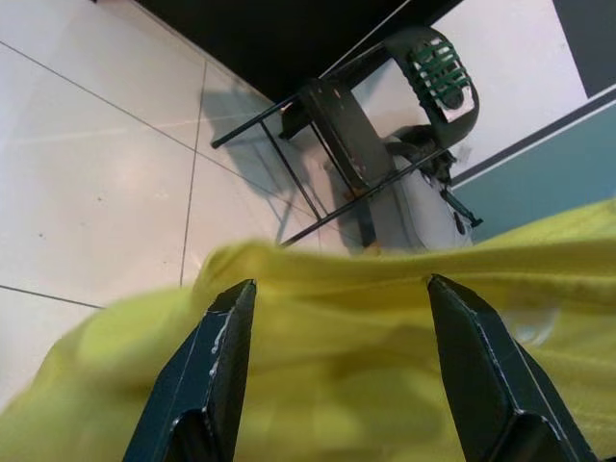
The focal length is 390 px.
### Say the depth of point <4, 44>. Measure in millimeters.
Point <4, 44> lies at roughly 787 mm from the camera.

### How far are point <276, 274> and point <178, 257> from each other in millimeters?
Between point <276, 274> and point <178, 257>, the distance is 817 mm.

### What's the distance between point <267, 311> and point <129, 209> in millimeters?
Between point <267, 311> and point <129, 209>, the distance is 822 mm.

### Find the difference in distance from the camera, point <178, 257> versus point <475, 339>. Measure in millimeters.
Subtracting the depth of point <475, 339> from that of point <178, 257> gives 802 mm.

